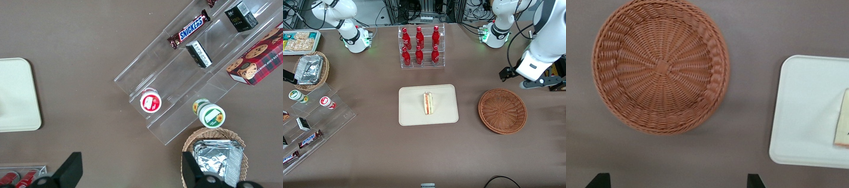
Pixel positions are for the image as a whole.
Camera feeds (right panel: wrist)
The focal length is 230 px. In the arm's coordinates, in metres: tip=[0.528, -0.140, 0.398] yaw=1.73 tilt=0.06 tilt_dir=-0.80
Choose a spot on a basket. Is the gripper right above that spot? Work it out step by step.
Basket: pixel (660, 64)
Where the gripper would land: (699, 92)
Gap right in the image ~ -0.089 m
Gap up in the image ~ 0.066 m
Image right, in the arm's axes = (cos(yaw), sin(yaw)) = (cos(1.73), sin(1.73)) = (-0.159, 0.987)
Image up, in the arm's axes = (-sin(yaw), cos(yaw)) = (-0.987, -0.159)
Move = gap right * image right + gap up * image up = -0.089 * (-0.159, 0.987) + 0.066 * (-0.987, -0.159) = (-0.051, -0.098) m
New position = tip + move = (0.528, -0.140) + (-0.051, -0.098) = (0.477, -0.238) m
Length of the move = sqrt((-0.051)**2 + (-0.098)**2) = 0.110 m
Lined up (within 0.02 m)? 0.110 >= 0.02, so no
